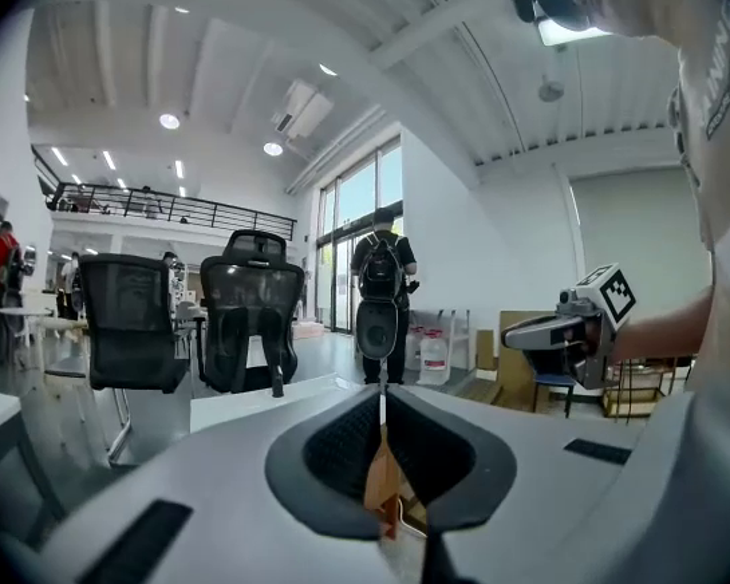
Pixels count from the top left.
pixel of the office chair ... (256, 311)
